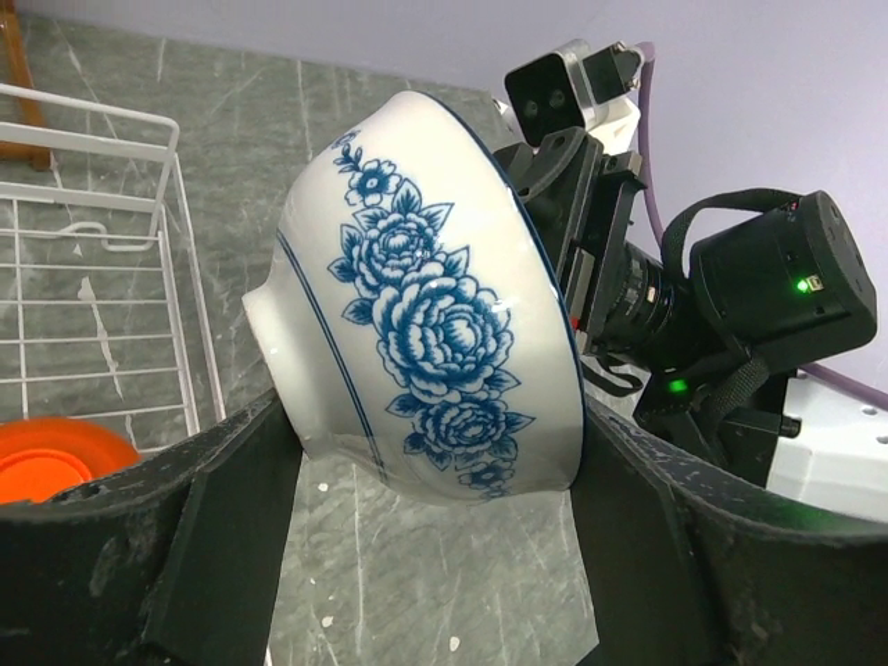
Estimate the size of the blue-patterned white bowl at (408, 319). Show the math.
True size: about 8.7 cm
Edge pixels: (333, 143), (486, 499)
Size in pixels = sqrt((486 - 333)^2 + (499 - 143)^2) = 387 px
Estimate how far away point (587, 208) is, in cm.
23.3
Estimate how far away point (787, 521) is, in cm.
6.8
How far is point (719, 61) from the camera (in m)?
0.642
